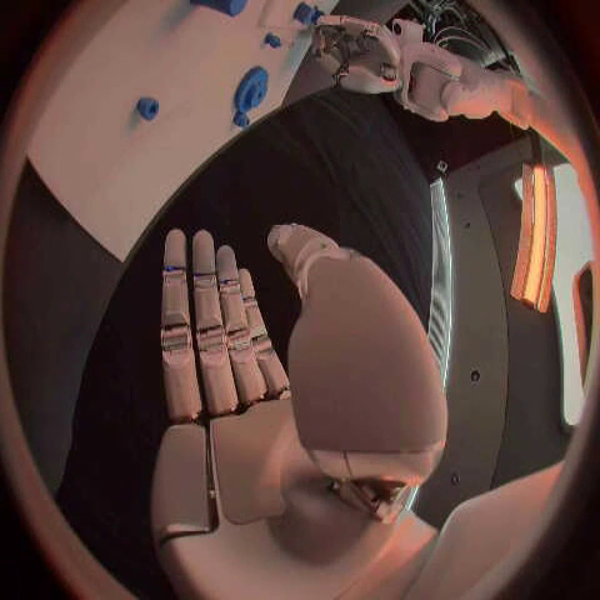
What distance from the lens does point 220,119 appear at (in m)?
0.16

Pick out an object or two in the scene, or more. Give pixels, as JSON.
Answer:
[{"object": "black table", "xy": [313, 164]}, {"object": "white task board", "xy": [113, 150]}]
